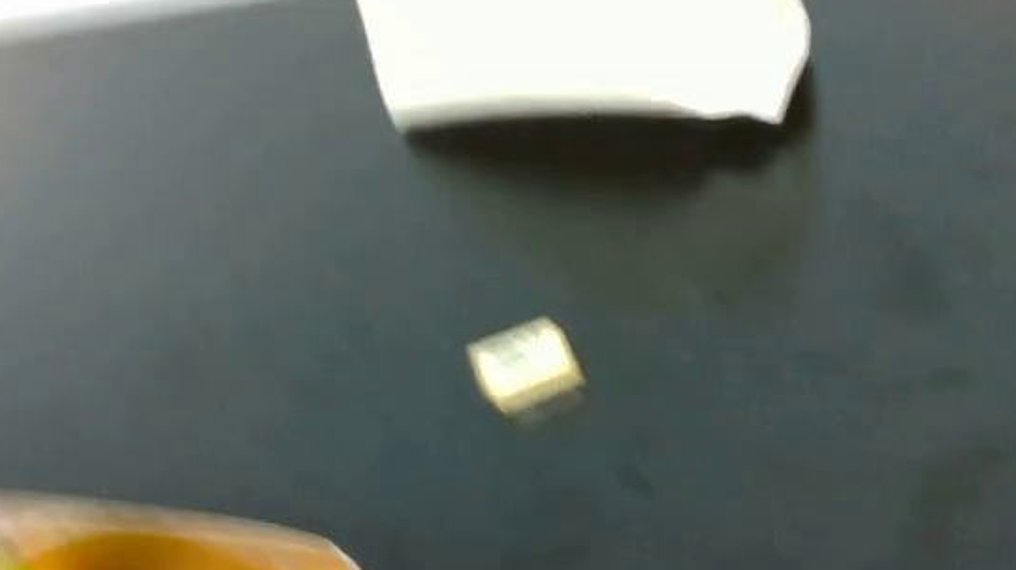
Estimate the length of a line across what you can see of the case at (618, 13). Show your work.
True size ≈ 21.2 cm
Opposite edges: (360, 16), (804, 11)
Apparent size = √((804 - 360)² + (16 - 11)²) = 444 px
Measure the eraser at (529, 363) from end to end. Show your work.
True size ≈ 3.8 cm
Opposite edges: (478, 384), (569, 348)
Apparent size = √((569 - 478)² + (384 - 348)²) = 98 px
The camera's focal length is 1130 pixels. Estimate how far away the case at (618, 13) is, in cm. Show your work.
Distance = focal length · true size / apparent size = 1130 · 21.2 / 444 = 54.0 cm
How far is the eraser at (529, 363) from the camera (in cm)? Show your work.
Distance = focal length · true size / apparent size = 1130 · 3.8 / 98 = 43.8 cm
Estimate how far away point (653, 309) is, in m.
0.44
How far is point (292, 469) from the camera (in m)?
0.43
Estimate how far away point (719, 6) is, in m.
0.51
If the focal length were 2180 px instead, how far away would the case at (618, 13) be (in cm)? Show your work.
Distance = focal length · true size / apparent size = 2180 · 21.2 / 444 = 104.1 cm
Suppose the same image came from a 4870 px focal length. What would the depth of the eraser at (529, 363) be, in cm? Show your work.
Distance = focal length · true size / apparent size = 4870 · 3.8 / 98 = 188.8 cm
